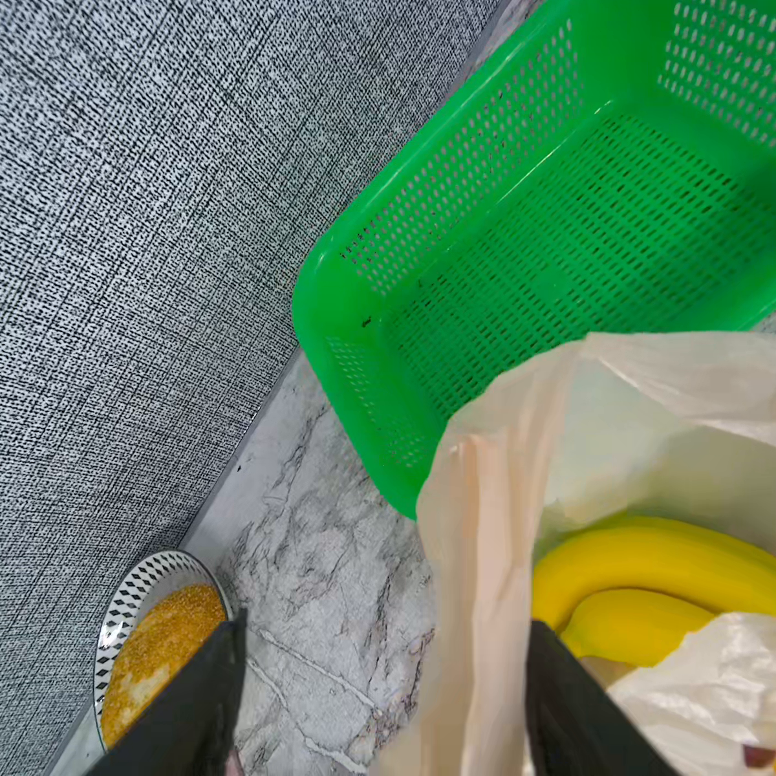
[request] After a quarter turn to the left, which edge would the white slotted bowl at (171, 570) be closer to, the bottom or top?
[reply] bottom
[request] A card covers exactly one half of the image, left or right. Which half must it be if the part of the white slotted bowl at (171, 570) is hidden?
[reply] left
